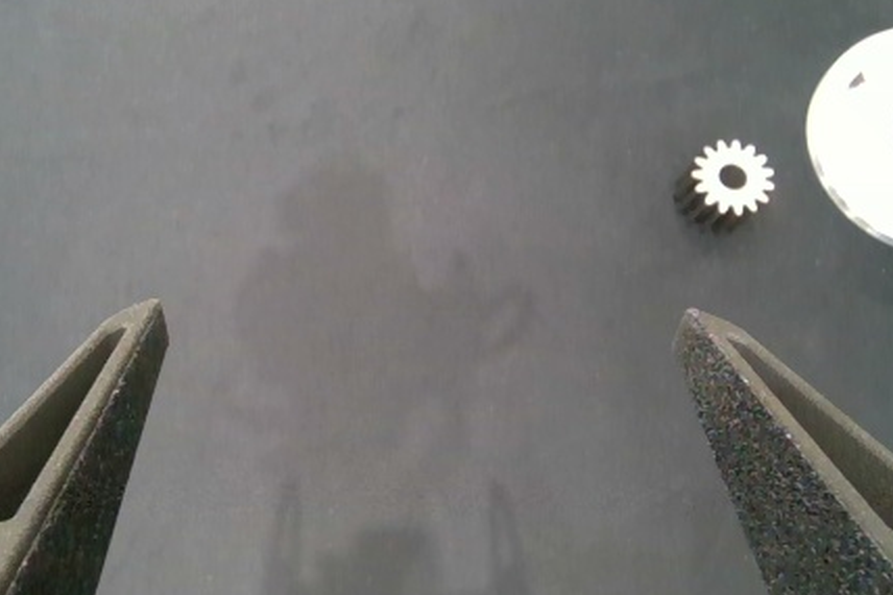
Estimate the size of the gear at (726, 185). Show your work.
Actual size ≈ 3.9 cm
Edge pixels: (696, 162), (757, 210)
Size in the image = √((757 − 696)² + (210 − 162)²) = 78 px
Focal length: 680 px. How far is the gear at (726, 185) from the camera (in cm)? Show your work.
Distance = focal length × actual size ÷ size in the image = 680 × 3.9 ÷ 78 = 34.0 cm
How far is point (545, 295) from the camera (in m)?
0.37
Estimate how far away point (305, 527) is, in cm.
34.3
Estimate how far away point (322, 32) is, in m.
0.40
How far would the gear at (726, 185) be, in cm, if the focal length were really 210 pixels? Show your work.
Distance = focal length × actual size ÷ size in the image = 210 × 3.9 ÷ 78 = 10.5 cm
